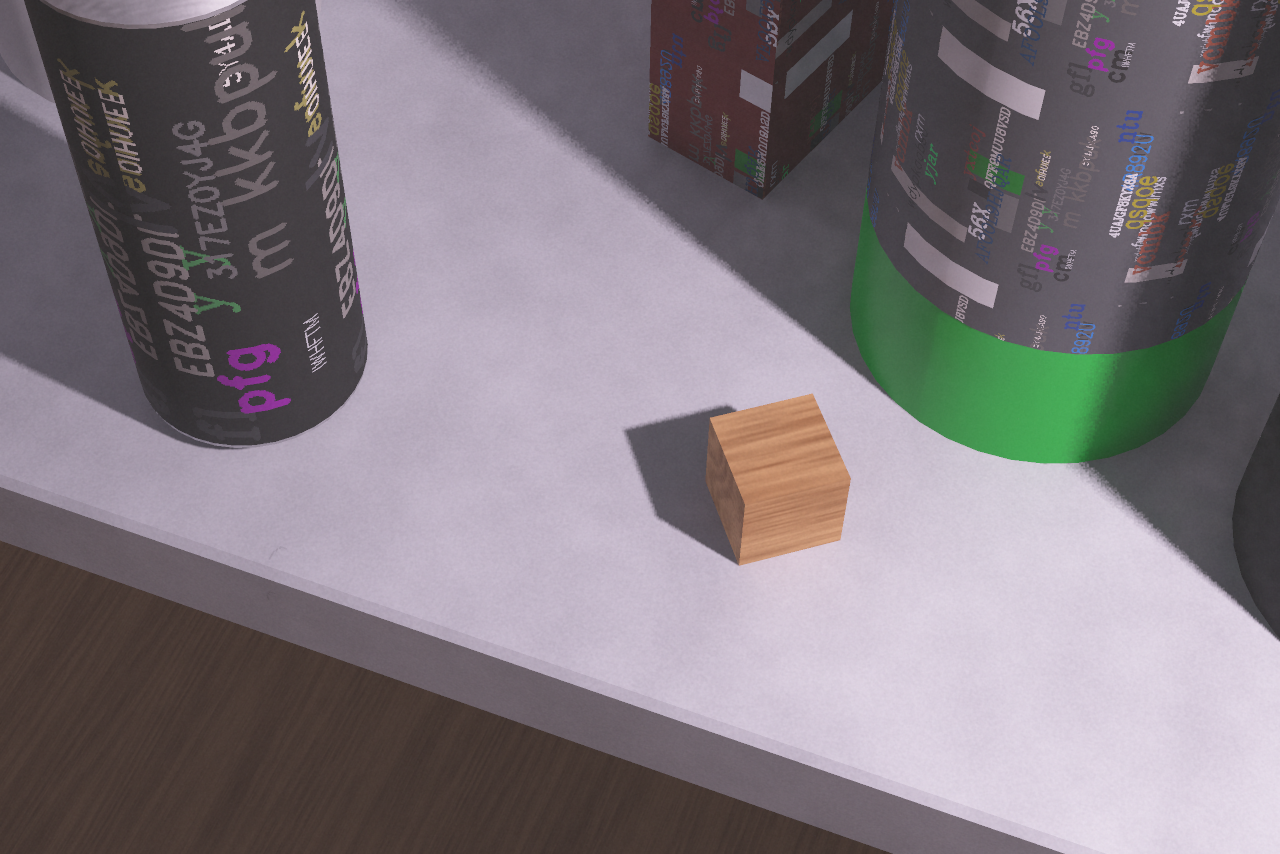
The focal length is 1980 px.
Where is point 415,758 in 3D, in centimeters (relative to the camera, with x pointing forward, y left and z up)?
(111.7, 12.6, -18.7)

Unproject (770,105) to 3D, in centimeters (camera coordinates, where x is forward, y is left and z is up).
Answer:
(47.5, -3.1, 7.7)

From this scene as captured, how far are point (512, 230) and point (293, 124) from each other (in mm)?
117

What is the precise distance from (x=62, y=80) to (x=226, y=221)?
0.042 meters

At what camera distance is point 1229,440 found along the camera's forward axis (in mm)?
459

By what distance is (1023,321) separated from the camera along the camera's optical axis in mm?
418

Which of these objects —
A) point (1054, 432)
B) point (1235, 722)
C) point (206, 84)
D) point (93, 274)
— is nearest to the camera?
point (206, 84)

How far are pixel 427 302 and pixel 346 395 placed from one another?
0.038 metres

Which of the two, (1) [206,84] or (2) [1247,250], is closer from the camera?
(1) [206,84]

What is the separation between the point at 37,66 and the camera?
1.676ft

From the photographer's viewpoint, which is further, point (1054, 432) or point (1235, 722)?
point (1054, 432)

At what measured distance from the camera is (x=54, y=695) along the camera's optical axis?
1138 mm

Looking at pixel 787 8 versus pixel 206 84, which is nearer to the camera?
pixel 206 84

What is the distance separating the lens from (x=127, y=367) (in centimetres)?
46.8

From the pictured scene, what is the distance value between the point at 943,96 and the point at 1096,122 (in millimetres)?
33

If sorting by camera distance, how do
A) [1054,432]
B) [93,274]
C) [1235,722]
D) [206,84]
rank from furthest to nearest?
[93,274]
[1054,432]
[1235,722]
[206,84]

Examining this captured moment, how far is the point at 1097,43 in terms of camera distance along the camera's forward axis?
355mm

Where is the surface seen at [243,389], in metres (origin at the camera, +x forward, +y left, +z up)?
(0.432, 0.086, 0.008)

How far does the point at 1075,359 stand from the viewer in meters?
0.424

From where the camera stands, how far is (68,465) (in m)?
0.450

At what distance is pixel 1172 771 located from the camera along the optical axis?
408 mm

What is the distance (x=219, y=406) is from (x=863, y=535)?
14.5cm

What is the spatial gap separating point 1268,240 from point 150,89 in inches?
11.10
